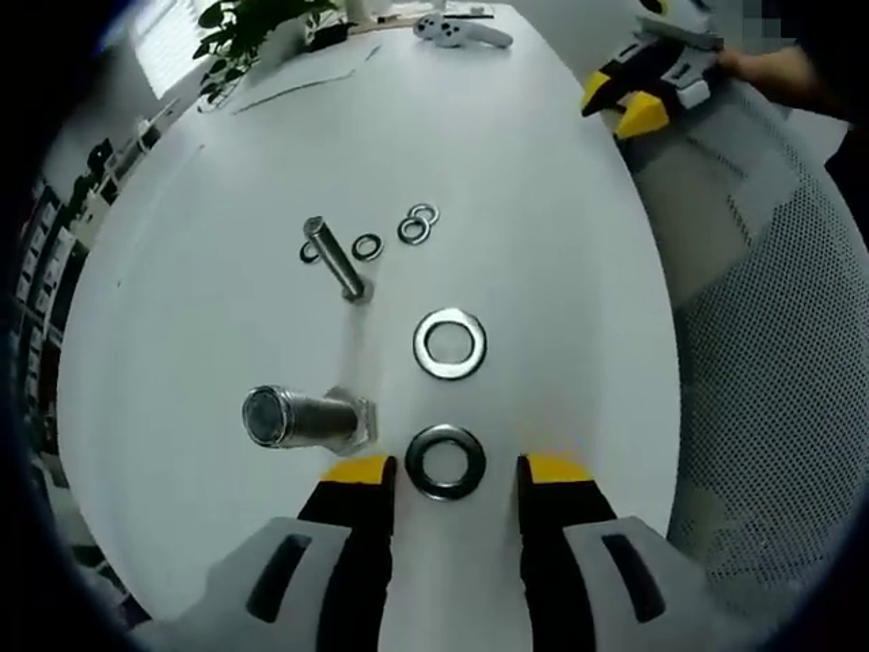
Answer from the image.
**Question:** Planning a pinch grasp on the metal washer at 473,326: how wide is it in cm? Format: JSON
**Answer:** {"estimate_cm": 3.6}

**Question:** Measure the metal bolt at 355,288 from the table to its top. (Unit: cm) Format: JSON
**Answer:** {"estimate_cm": 6.2}

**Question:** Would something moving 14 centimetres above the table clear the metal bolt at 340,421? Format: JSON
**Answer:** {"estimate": true}

